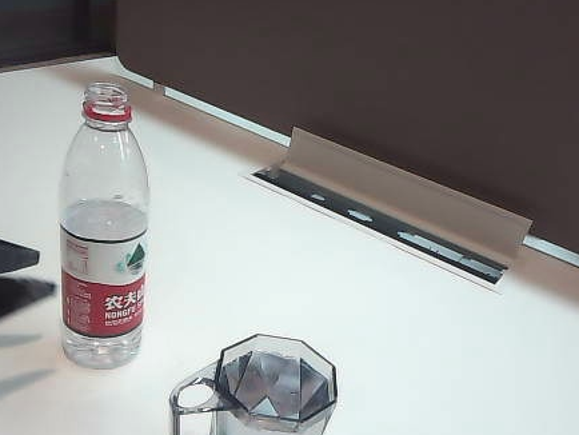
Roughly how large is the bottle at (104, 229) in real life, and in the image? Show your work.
Actual span ≈ 22.8 cm
Edges: (104, 83), (104, 367)
Apparent span = 367 - 83 = 284 px
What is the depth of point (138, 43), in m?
1.113
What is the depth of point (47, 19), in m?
3.236
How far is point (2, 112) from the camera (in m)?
0.941
